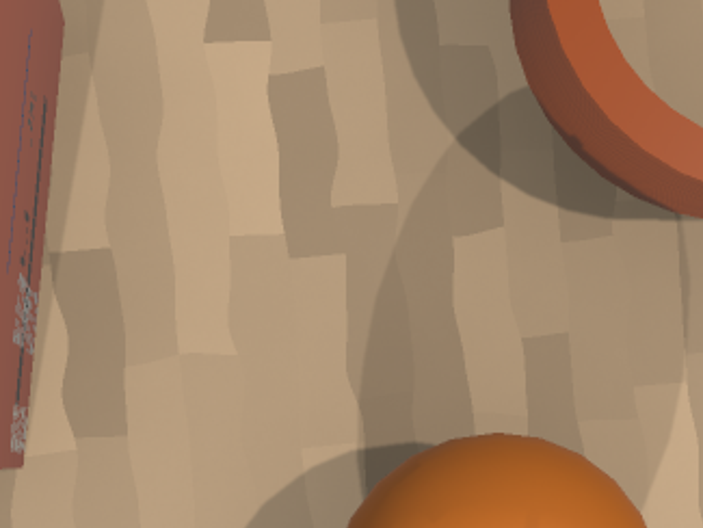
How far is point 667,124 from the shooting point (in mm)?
486

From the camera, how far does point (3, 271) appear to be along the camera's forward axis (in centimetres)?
41.8

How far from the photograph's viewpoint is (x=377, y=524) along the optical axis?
480mm

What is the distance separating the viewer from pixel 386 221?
529 mm

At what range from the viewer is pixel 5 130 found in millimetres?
396

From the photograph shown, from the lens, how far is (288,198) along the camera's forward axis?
1.733 ft

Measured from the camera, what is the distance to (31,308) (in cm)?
50.1
